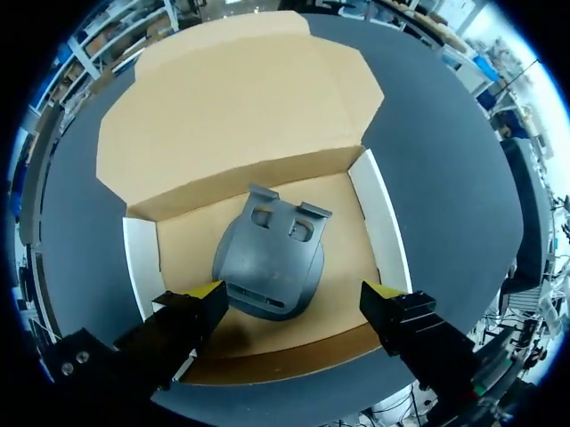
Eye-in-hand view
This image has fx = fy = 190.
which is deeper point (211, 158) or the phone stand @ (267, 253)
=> phone stand @ (267, 253)
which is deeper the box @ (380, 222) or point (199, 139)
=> box @ (380, 222)
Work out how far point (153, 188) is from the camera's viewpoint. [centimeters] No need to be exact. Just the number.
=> 11
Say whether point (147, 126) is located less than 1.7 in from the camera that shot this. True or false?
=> false
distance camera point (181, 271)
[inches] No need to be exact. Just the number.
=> 6
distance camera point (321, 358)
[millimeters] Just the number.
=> 112
